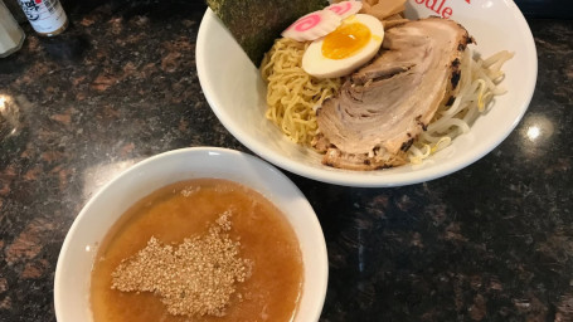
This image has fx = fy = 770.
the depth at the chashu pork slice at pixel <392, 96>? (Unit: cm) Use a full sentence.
From the lens, the chashu pork slice at pixel <392, 96> is about 46.5 cm away.
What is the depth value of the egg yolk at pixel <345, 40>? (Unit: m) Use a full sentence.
From the viewpoint of this photo, the egg yolk at pixel <345, 40> is 0.478 m away.
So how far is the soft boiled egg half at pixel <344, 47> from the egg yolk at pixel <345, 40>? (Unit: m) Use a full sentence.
Going straight from the soft boiled egg half at pixel <344, 47> to the egg yolk at pixel <345, 40> covers 0.005 m.
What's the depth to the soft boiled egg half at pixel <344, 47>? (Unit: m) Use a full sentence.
The estimated depth of the soft boiled egg half at pixel <344, 47> from the camera is 0.477 m.
